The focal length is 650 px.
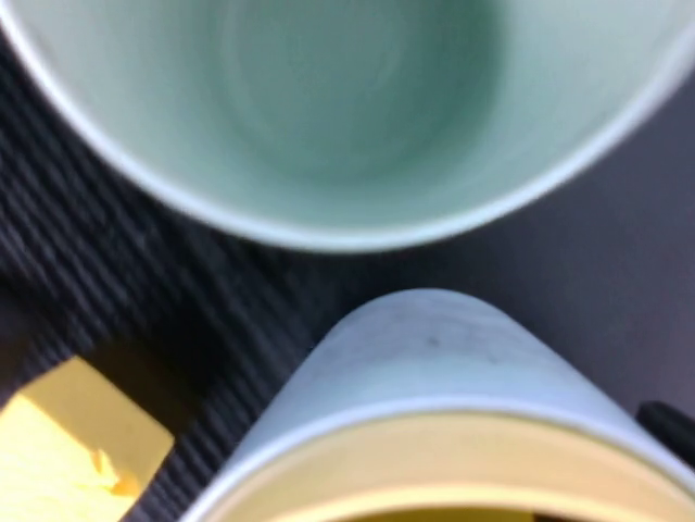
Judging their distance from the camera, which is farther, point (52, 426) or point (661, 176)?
point (661, 176)

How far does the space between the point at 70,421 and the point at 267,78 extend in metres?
0.10

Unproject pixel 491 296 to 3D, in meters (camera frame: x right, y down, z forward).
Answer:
(0.042, 0.008, 0.179)

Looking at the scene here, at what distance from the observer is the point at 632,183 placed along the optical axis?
6.98 inches

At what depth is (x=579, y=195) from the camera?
17.7 centimetres

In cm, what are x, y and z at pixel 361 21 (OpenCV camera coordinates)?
(0.6, -6.2, 16.6)

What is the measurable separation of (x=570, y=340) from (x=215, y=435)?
10.2 cm

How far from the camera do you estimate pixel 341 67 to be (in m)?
0.17

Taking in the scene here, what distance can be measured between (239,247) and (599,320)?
10.0cm

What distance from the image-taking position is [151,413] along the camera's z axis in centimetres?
17.1

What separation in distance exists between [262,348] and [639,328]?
10.3 centimetres

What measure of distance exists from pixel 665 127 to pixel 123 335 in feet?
0.51

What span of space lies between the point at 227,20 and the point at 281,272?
6.6 centimetres

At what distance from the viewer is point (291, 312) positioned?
178 mm

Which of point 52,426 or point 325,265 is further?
point 325,265

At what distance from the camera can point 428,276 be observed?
0.18 m

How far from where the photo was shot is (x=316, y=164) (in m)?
0.17

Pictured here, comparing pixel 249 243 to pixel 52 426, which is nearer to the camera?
pixel 52 426

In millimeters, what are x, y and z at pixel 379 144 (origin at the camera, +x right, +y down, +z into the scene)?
(11, -32, 169)

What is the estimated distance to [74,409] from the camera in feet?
0.50

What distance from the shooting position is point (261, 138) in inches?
6.56
